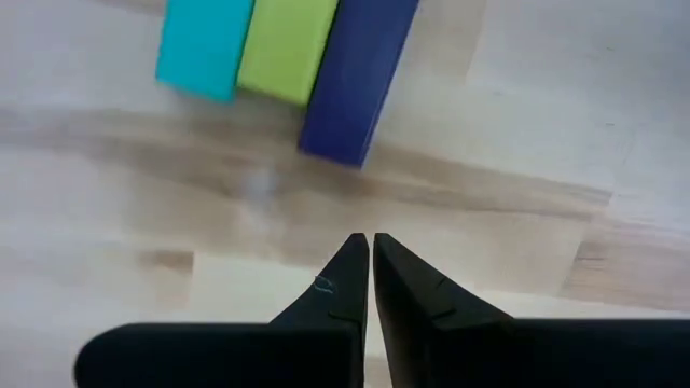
camera depth of pixel (606, 232) (millimetres)	165
pixel (47, 138) distance from lens (millimetres)	128
depth reading for pixel (323, 296) (millimetres)	66
pixel (105, 139) range from camera (millimetres)	130
